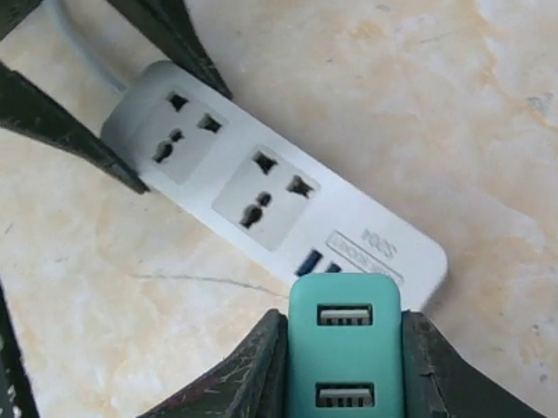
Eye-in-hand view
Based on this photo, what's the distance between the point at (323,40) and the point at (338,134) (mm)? 48
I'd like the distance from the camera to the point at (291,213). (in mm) 243
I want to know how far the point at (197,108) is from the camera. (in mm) 264
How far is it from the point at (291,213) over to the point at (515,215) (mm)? 99
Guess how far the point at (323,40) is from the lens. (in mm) 292
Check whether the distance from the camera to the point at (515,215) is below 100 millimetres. No
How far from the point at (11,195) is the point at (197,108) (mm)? 113
